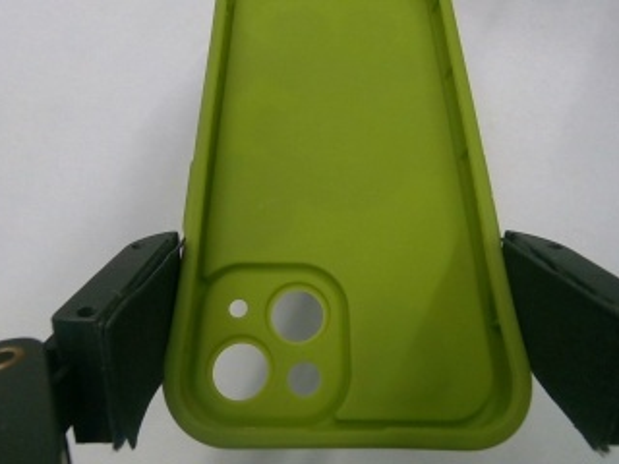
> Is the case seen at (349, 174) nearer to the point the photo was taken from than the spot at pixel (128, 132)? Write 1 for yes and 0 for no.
1
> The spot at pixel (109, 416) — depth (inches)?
about 2.4 in
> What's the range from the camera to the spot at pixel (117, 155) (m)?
about 0.204 m
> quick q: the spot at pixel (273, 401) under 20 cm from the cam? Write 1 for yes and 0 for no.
1
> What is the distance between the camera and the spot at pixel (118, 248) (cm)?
about 18.2 cm
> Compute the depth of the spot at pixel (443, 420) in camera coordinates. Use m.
about 0.081 m
